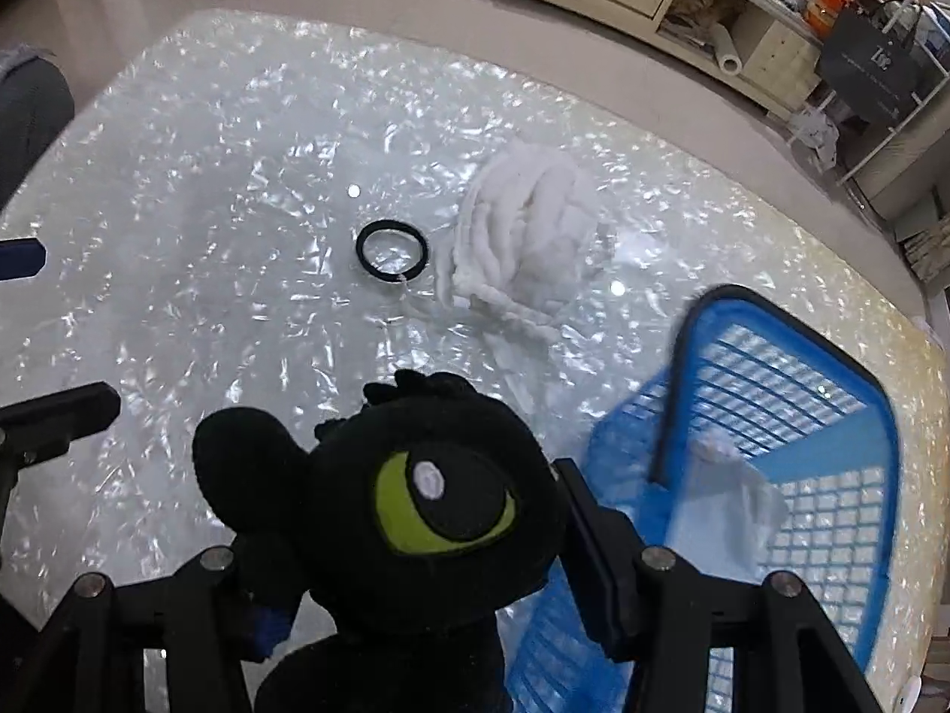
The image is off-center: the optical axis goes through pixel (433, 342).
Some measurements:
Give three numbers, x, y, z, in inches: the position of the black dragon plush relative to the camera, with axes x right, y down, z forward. -0.1, 1.1, 3.1
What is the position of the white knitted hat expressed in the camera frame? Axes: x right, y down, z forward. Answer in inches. 2.2, -3.2, 11.2
